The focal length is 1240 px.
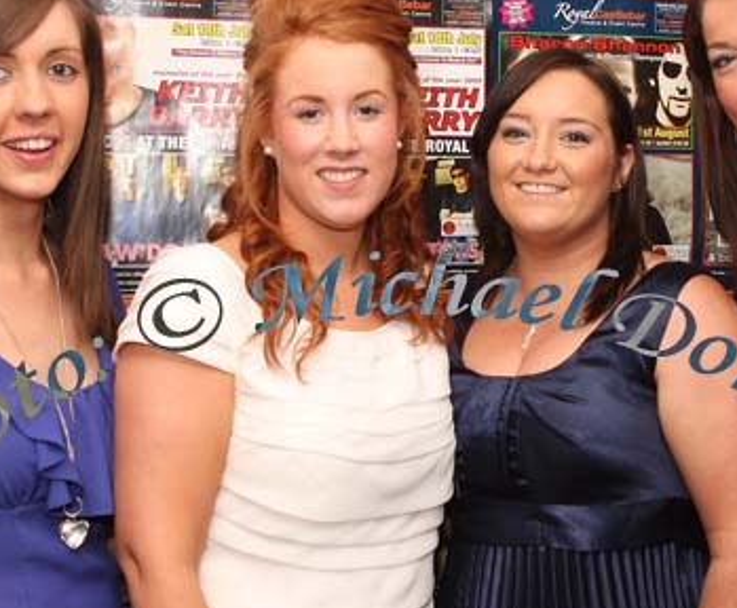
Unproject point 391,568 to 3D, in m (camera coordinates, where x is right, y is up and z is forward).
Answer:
(0.03, -0.33, 1.52)

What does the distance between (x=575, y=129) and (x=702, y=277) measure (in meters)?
0.26

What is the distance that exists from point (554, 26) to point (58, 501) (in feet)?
4.53

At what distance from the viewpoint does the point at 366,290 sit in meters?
1.63

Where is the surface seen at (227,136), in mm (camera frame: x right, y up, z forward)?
(-253, 300, 2261)

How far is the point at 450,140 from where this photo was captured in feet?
7.66

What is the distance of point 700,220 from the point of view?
243cm

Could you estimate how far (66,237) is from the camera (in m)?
1.68

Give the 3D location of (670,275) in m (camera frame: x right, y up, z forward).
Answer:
(0.40, 0.04, 1.64)

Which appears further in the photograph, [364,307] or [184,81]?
[184,81]

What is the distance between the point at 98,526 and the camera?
1.55 metres

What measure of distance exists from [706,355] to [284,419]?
54cm

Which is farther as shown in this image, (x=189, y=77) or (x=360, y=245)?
(x=189, y=77)

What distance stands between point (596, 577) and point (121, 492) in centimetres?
62

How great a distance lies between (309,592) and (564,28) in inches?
52.5

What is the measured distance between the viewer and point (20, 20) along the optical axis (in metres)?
1.54

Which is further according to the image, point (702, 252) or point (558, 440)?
point (702, 252)

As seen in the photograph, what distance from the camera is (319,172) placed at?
1550 millimetres

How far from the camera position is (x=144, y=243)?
225 centimetres

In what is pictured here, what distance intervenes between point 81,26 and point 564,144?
648mm

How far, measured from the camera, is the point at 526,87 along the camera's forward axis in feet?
5.64
